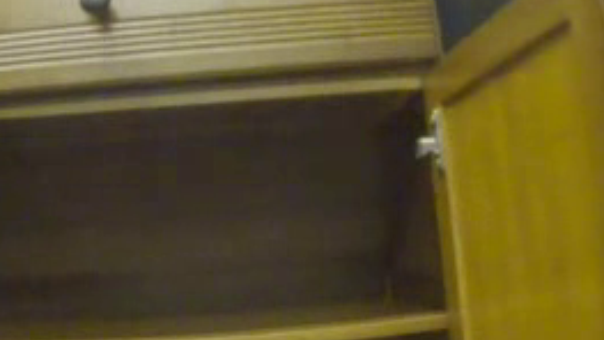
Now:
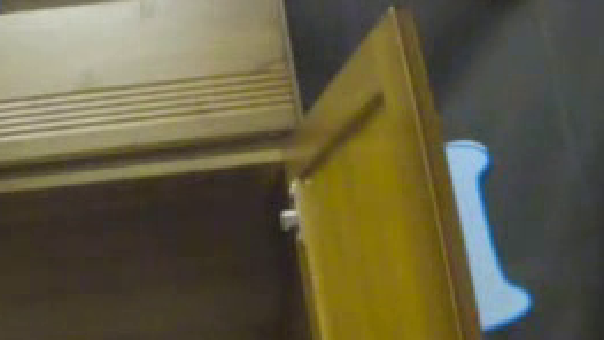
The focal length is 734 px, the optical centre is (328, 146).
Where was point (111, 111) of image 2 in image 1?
[256, 34]
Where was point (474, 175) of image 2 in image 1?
hidden
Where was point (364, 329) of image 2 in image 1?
[512, 254]
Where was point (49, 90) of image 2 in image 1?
[189, 9]
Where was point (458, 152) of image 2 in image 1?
hidden
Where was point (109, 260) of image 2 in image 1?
[216, 188]
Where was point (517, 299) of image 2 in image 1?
out of view
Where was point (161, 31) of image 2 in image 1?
out of view
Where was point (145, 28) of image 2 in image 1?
out of view
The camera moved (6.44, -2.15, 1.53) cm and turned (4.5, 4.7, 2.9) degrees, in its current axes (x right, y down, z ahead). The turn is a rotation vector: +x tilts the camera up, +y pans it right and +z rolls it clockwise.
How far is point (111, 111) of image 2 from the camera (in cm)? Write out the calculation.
Match in image 1: (256, 34)
Lens distortion: too large to triangulate
Depth by eye ≈ 57.4 cm
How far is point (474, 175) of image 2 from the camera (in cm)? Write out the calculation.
Match in image 1: hidden, so can't triangulate
Depth by eye ≈ 102.6 cm
